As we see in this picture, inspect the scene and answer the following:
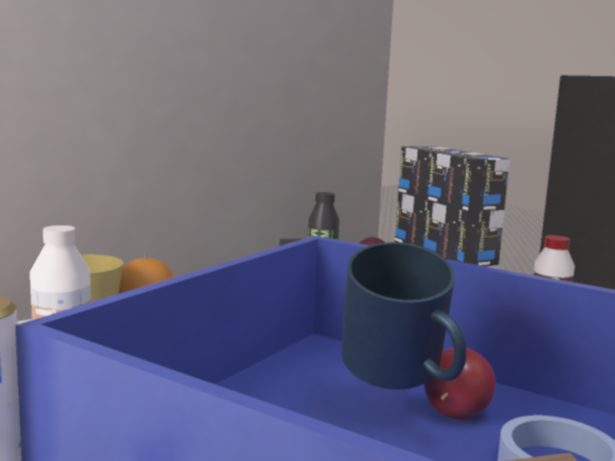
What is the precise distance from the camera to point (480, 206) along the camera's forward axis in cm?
90.5

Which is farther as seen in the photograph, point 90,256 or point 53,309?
point 90,256

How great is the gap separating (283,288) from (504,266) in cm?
335.2

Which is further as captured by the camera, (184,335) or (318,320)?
(318,320)

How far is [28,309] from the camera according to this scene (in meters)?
0.908

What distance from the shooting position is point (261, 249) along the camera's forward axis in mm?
1119

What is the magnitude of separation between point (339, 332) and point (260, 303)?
12.8 cm

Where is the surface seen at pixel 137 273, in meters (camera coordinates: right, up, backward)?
(-0.209, -0.053, -0.858)

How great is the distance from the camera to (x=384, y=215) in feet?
17.344

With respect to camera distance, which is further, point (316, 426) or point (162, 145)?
point (162, 145)

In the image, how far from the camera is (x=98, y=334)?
0.547m

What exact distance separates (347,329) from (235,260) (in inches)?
6.14

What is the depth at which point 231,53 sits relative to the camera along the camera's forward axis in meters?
1.017

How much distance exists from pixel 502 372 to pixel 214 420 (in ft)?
1.319

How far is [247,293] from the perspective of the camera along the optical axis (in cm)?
70.7

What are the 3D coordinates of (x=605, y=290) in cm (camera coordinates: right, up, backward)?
(27.8, -5.6, -64.8)

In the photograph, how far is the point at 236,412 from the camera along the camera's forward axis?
39.1cm
